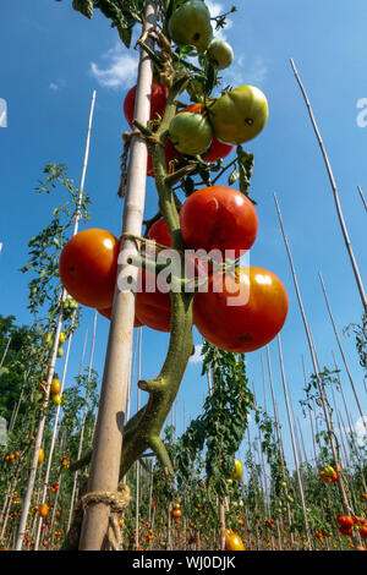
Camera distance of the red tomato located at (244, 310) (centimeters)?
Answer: about 33.4 centimetres
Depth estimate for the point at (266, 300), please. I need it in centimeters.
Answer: about 34.2 centimetres
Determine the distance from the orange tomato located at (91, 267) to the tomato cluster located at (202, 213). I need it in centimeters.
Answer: about 10.4 centimetres
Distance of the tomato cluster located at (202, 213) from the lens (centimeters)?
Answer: about 32.8 centimetres
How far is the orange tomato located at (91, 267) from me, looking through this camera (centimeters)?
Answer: about 34.6 centimetres
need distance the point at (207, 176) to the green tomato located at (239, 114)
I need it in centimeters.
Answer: about 7.1 centimetres
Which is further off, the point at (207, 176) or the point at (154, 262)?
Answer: the point at (207, 176)
